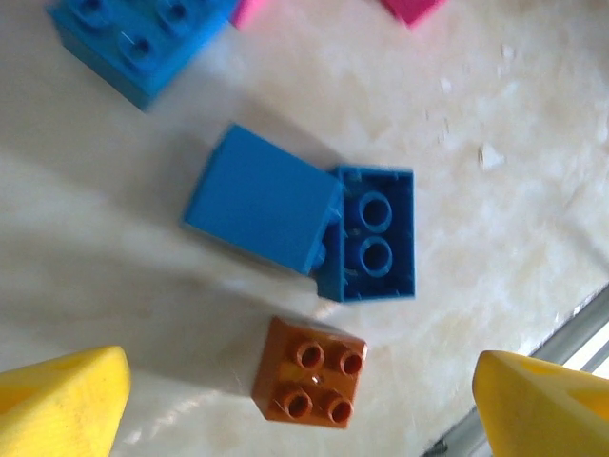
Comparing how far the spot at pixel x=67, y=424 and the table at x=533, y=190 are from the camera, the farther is the table at x=533, y=190.
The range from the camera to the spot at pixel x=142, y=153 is 126 millimeters.
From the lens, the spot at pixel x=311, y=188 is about 115 millimeters away.
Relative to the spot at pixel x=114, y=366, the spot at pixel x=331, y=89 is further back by 65 millimeters.
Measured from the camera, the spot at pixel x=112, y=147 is 123 millimeters away.
